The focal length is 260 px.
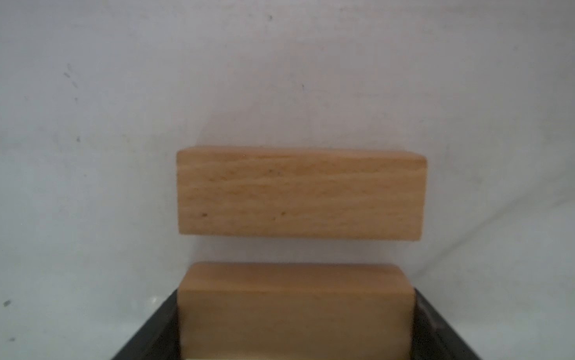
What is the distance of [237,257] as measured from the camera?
10.0 cm

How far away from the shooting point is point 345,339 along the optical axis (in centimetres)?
8.9

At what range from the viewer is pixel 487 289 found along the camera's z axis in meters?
0.101

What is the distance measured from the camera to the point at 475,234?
0.316 feet

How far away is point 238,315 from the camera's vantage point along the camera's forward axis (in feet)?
0.288

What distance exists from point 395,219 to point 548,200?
6.2 centimetres

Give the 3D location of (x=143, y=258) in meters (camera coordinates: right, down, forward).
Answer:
(-0.053, 0.026, 0.101)

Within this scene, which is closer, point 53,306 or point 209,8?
point 209,8

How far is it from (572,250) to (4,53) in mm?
210

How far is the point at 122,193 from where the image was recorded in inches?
3.79

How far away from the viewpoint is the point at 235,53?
0.280 feet

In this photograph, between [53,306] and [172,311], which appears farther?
[53,306]

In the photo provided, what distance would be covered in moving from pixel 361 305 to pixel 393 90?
0.219 feet

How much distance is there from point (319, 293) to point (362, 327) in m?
0.018

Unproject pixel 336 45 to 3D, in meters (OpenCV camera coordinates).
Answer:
(0.016, -0.042, 0.084)

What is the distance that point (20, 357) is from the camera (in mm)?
111

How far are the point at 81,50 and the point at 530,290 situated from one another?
0.586 feet

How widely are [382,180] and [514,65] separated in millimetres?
60

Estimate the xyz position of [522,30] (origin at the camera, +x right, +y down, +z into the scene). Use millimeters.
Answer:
(78, -47, 81)

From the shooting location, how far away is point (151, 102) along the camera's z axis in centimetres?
8.9
